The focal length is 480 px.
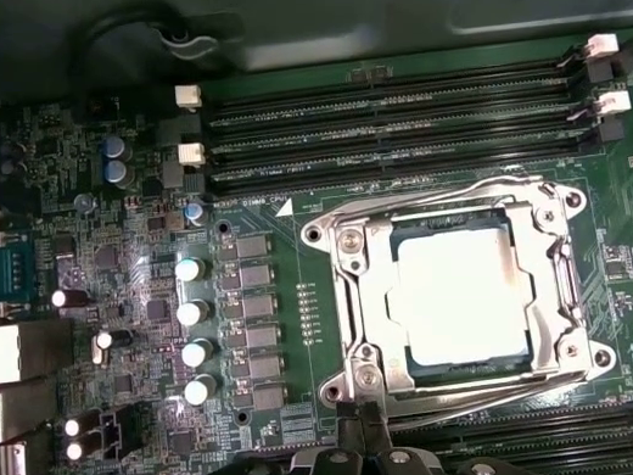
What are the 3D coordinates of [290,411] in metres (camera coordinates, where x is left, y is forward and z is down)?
(0.009, 0.168, 0.060)

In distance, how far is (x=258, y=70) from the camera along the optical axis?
0.598 feet

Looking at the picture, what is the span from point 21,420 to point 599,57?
0.223m

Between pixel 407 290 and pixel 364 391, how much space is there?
1.45 inches

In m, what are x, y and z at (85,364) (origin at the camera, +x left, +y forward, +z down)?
(0.081, 0.174, 0.045)

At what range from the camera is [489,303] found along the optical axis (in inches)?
6.29

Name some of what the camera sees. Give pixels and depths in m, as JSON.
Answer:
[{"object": "cpu cover", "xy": [367, 291], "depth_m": 0.165}, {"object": "socket", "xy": [433, 196], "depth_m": 0.170}]

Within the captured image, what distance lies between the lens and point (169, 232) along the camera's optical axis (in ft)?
0.577

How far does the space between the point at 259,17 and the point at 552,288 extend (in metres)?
0.132

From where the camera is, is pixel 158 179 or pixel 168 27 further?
pixel 158 179

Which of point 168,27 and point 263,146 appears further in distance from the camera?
point 263,146

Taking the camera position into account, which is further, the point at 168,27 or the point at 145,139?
the point at 145,139

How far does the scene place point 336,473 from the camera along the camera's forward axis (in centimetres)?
10.0

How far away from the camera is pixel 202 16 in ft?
0.487

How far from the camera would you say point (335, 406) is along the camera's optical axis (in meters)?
0.166

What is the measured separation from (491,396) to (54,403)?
15.1 centimetres

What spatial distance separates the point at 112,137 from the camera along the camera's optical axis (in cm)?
18.1

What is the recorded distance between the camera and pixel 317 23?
0.522ft
